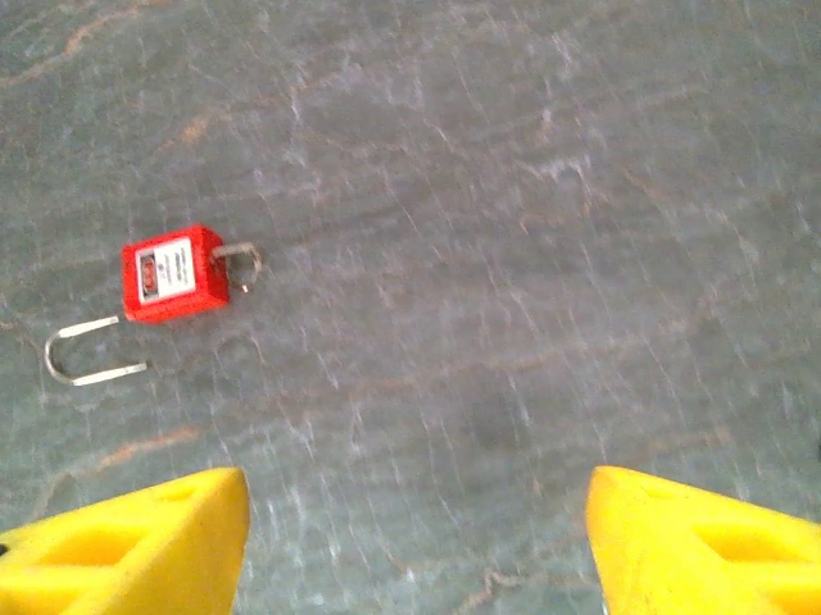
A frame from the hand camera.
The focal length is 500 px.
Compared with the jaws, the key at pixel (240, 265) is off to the left.
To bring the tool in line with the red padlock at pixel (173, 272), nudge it left.
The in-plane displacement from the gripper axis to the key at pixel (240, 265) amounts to 3.6in left and 0.9in down.
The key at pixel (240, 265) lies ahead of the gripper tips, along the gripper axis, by 6.8in.
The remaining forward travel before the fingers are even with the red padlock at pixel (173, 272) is 6.1in.
